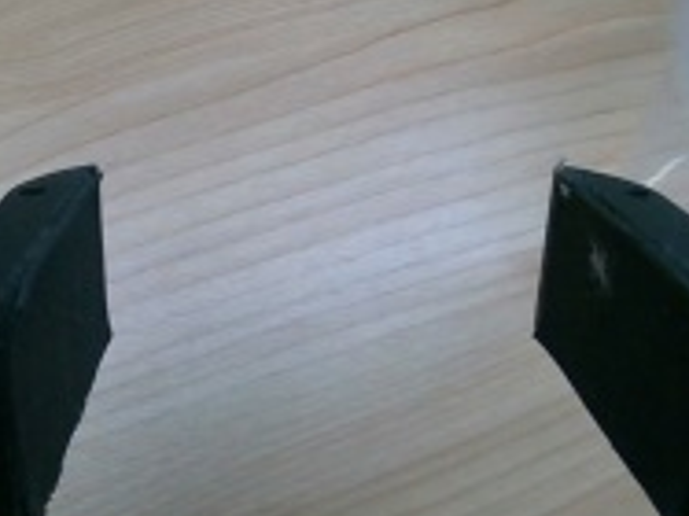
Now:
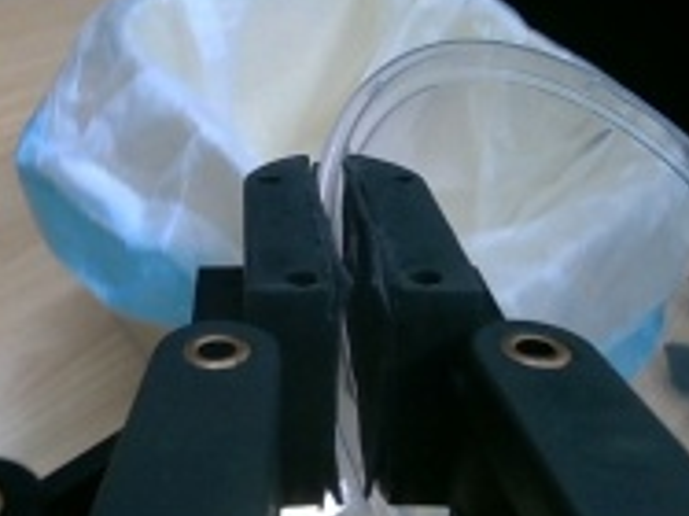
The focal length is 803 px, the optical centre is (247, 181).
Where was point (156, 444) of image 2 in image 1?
on the gripper
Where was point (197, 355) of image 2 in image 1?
on the gripper
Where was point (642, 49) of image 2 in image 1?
out of view
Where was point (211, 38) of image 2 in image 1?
out of view
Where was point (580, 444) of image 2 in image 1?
on the gripper
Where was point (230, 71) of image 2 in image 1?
out of view
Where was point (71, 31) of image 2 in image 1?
out of view
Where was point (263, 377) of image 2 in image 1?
on the gripper
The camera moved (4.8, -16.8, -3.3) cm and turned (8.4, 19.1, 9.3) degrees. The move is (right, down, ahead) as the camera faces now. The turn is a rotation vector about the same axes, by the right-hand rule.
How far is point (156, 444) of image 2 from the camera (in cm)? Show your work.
Match in image 1: it moves with the camera, so can't triangulate
Depth by eye ≈ 6.0 cm
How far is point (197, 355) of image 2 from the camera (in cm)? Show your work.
Match in image 1: it moves with the camera, so can't triangulate
Depth by eye ≈ 7.2 cm
